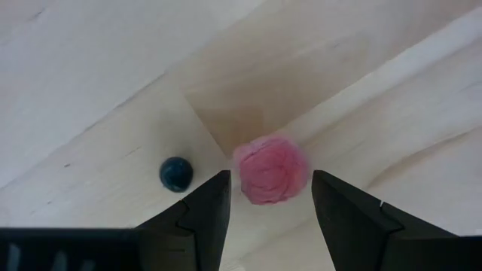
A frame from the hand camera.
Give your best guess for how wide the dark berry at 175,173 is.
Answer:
Roughly 1.6 cm.
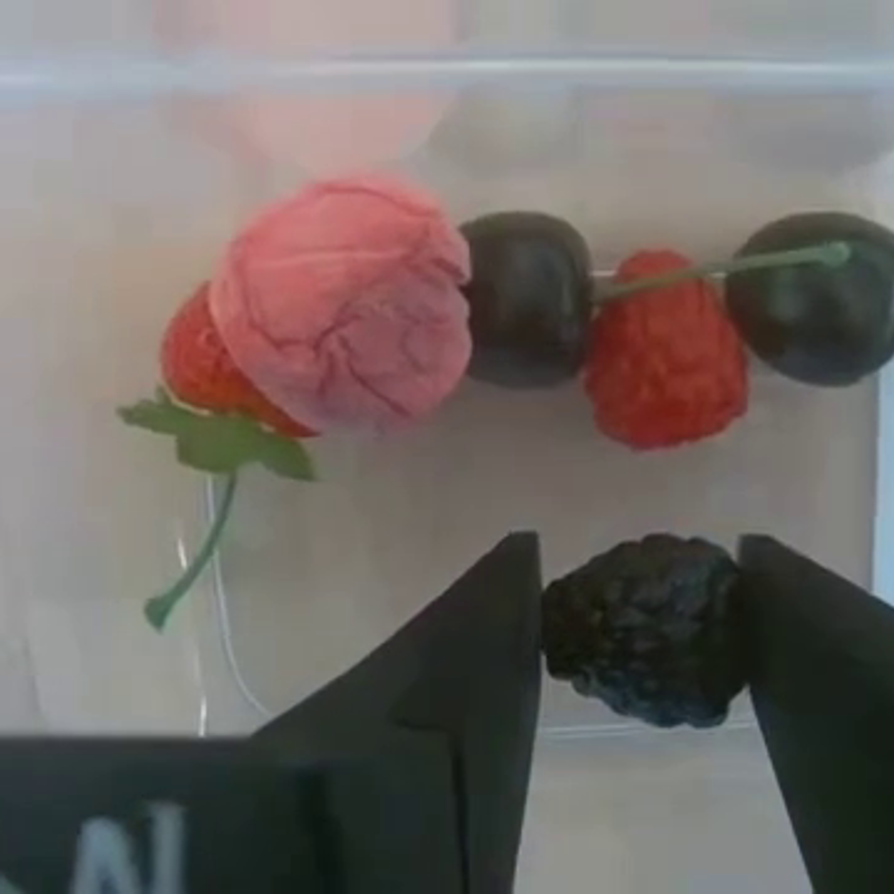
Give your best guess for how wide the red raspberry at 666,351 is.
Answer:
Roughly 2.2 cm.
